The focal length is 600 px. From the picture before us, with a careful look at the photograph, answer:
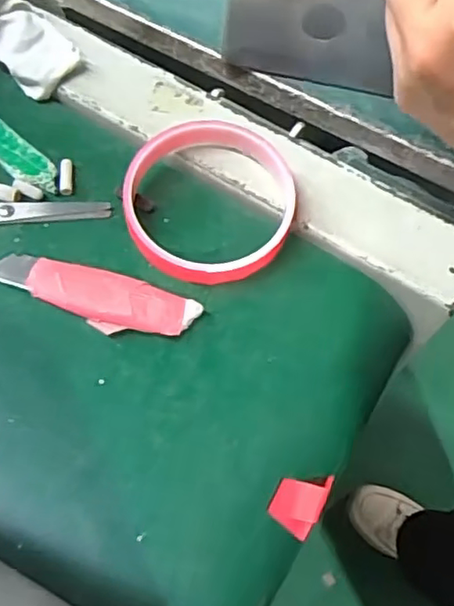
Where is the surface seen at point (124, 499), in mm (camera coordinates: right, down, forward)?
(-42, 80, 246)

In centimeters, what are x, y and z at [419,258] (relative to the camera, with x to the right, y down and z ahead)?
(9.6, -2.2, 30.4)

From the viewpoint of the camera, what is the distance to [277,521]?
0.846ft

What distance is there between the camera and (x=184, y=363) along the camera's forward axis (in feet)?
0.901

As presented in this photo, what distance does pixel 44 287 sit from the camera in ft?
0.927

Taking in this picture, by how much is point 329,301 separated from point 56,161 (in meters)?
0.164

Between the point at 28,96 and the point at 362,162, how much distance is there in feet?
0.638

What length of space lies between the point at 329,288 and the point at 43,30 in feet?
0.737

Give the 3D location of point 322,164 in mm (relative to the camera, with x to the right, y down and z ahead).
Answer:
(52, -75, 324)

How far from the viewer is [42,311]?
0.920 ft

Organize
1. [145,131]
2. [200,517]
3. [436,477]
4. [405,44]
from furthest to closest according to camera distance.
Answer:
[436,477] → [145,131] → [200,517] → [405,44]

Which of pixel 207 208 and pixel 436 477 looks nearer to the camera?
pixel 207 208

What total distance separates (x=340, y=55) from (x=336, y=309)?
0.161 meters

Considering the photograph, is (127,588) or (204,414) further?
(204,414)

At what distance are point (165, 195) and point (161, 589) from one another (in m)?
0.187

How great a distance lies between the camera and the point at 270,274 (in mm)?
297

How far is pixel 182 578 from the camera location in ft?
0.775

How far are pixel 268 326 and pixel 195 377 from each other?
0.140 ft

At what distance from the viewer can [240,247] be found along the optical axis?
30.3 cm

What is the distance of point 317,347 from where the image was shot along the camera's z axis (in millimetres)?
285

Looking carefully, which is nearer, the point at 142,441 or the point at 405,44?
the point at 405,44

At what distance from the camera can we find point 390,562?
0.967 m

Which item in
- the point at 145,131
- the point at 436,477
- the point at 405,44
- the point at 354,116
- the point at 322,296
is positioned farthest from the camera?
the point at 436,477
